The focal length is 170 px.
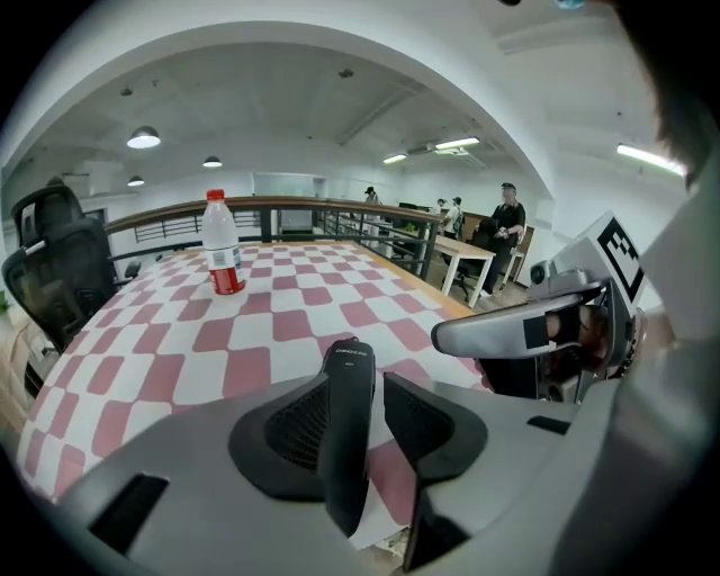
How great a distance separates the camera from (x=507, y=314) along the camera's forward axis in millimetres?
85

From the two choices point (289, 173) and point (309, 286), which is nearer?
point (309, 286)

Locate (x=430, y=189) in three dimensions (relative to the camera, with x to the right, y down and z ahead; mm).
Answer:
(2314, -3243, 4764)

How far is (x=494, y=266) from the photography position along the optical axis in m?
2.06

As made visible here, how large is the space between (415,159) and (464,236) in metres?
3.27

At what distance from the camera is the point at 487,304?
207.9cm

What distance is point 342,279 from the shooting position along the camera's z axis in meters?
0.48

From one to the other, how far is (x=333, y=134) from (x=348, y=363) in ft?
19.14

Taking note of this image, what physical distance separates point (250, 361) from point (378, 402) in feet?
0.59

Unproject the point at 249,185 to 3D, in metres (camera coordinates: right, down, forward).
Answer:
(-3.351, -3.225, 4.184)

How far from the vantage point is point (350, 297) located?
39.8 centimetres

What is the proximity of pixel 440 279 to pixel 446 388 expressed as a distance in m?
3.12

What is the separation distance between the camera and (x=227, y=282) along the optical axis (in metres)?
0.27

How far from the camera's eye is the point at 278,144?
3648 millimetres

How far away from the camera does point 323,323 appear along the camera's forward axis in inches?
11.92

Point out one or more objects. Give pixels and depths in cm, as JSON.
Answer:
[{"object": "handset", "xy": [349, 416], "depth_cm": 12.4}]

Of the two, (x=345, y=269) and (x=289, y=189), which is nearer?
(x=345, y=269)

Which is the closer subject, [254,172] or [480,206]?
[480,206]
